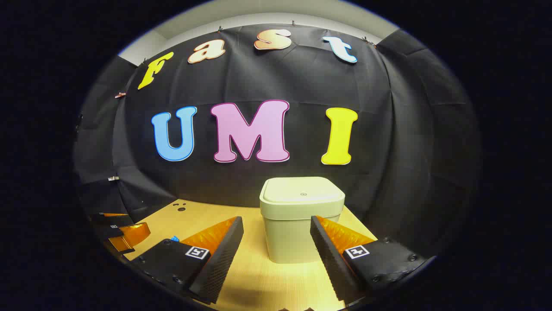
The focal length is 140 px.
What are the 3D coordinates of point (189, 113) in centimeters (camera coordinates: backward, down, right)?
(-53.4, -24.9, -40.9)

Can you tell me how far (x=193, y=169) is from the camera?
0.64 m

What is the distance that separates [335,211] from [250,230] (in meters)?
0.43

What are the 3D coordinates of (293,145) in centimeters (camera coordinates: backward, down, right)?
(-60.3, -7.1, 7.6)

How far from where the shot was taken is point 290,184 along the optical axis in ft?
1.23

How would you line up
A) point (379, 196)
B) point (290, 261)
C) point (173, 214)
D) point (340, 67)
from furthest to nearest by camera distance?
point (379, 196), point (173, 214), point (340, 67), point (290, 261)

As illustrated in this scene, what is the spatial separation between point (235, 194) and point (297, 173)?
34.6 centimetres

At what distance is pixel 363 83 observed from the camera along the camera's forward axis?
49.7 centimetres

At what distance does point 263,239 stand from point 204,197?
18.43 inches

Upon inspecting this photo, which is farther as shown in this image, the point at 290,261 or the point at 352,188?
the point at 352,188

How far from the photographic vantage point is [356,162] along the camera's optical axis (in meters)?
0.62

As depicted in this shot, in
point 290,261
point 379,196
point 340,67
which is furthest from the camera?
point 379,196

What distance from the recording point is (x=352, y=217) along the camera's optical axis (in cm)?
53.3

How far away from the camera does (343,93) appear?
1.720 feet

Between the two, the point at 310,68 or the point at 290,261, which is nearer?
the point at 290,261

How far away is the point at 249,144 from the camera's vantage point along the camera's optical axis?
1.959 feet

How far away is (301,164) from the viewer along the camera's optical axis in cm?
63.1

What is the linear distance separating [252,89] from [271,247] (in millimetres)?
655

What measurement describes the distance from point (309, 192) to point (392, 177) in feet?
2.06

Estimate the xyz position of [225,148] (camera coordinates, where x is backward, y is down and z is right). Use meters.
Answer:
(-0.601, -0.060, -0.230)

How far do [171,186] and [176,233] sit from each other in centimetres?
37.9

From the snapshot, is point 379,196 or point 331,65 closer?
point 331,65

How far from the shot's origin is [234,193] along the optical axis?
692 millimetres
